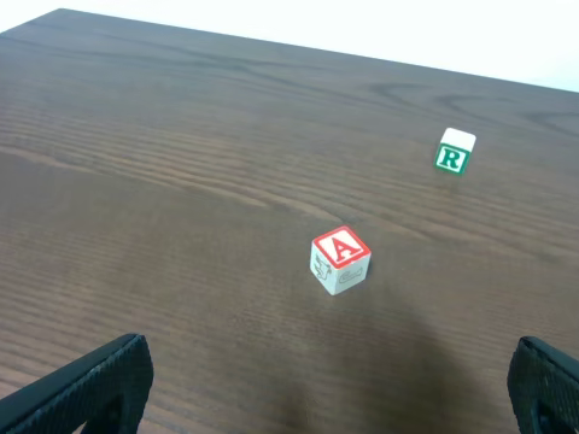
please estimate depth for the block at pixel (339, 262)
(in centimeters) 25.3 cm
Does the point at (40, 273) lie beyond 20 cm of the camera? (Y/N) Y
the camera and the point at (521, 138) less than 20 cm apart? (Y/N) N
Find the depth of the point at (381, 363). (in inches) 9.3 in
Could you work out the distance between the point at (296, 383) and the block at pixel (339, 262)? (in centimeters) 7.8 cm
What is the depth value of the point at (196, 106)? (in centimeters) 45.1 cm
